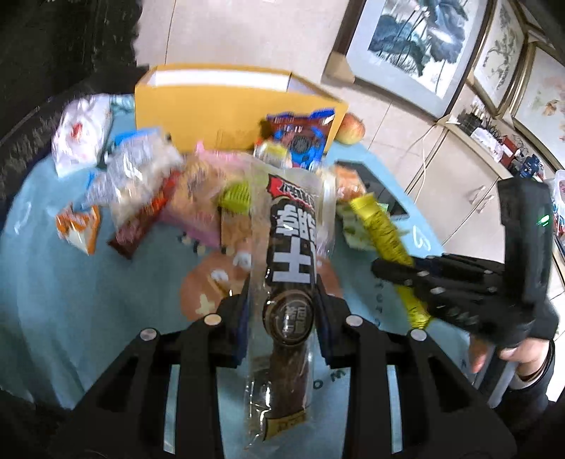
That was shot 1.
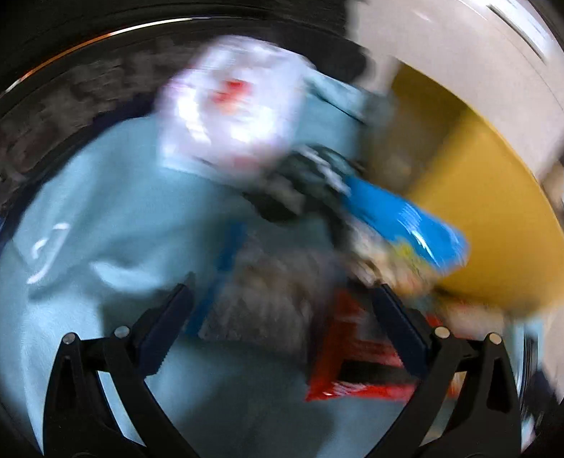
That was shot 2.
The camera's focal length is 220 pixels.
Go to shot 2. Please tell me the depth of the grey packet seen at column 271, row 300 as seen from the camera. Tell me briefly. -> Its depth is about 10.3 cm.
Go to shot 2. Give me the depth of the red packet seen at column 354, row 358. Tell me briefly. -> About 8.8 cm.
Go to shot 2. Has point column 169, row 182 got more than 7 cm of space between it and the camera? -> Yes.
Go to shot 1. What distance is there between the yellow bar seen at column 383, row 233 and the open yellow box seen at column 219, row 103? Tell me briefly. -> Just about 24.5 cm.
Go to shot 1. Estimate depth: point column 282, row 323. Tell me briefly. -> Approximately 8.2 cm.
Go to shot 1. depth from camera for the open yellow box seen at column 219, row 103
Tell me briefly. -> It's roughly 24.1 cm from the lens.
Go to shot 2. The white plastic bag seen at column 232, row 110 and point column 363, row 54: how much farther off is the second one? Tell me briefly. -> 10.4 cm more distance.
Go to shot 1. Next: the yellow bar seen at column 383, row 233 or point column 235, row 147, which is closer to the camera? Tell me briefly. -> That's the yellow bar seen at column 383, row 233.
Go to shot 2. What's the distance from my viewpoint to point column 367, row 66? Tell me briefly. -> It's about 25.8 cm away.
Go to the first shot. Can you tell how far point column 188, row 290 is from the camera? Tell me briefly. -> That's 17.3 cm.
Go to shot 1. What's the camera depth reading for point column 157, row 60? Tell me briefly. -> I'd say 38.6 cm.
